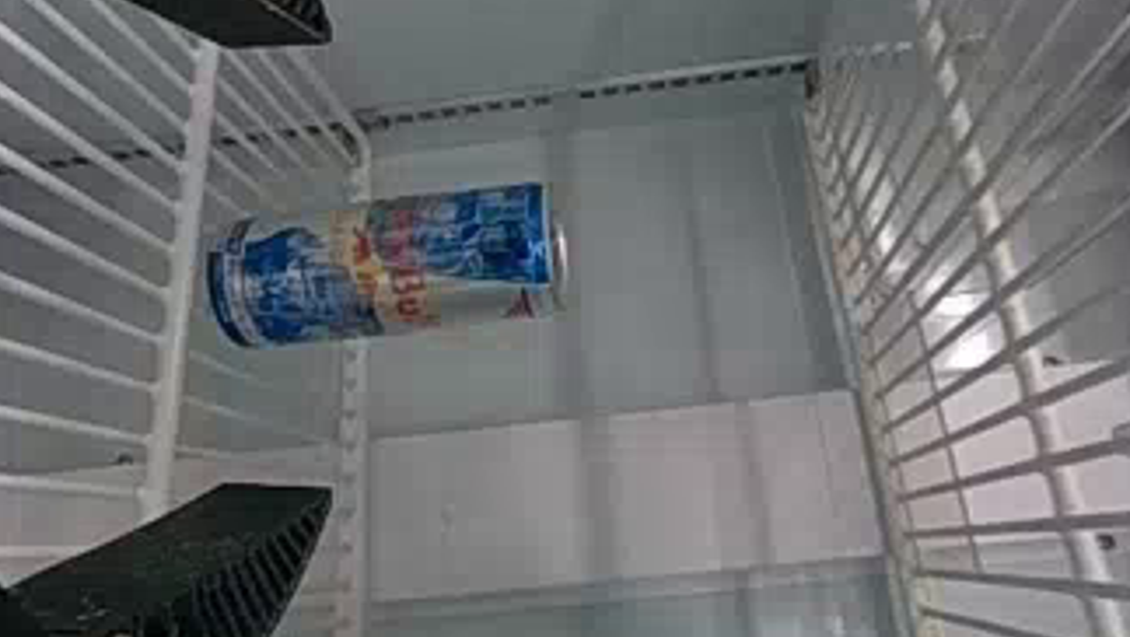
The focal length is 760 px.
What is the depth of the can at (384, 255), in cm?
29.1
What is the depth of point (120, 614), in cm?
11.3
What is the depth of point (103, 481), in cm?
42.0
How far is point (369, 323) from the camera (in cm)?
28.9
